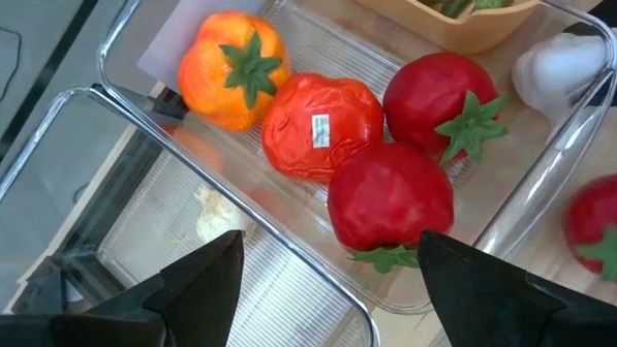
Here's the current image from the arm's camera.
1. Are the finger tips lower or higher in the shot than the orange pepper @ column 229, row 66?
lower
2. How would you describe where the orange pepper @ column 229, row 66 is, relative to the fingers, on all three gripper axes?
5.5 cm left, 5.6 cm up and 13.1 cm forward
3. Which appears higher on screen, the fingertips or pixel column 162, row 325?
the fingertips
